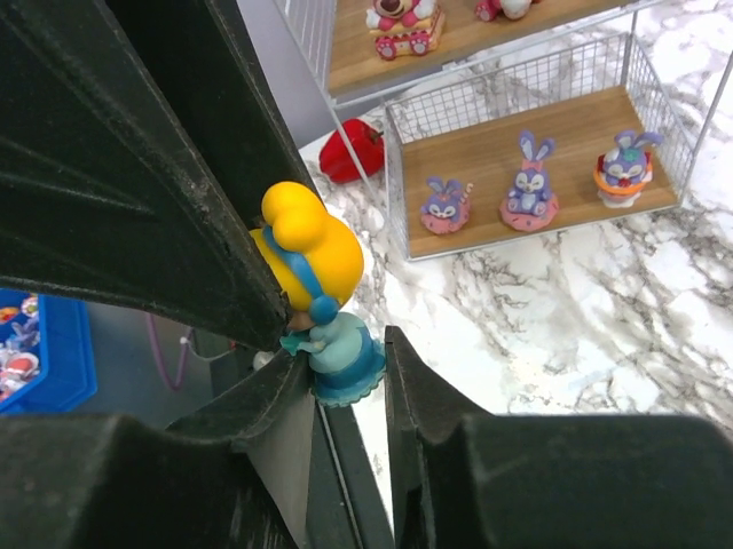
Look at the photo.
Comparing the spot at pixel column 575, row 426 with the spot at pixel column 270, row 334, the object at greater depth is the spot at pixel column 270, row 334.
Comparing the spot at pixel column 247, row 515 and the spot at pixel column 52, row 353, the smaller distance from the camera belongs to the spot at pixel column 247, row 515.
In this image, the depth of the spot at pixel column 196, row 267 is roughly 3 in.
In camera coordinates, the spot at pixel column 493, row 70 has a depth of 25 in.
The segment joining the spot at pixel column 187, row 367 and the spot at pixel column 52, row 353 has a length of 7 in.
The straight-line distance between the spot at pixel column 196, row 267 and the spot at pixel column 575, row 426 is 3 in.
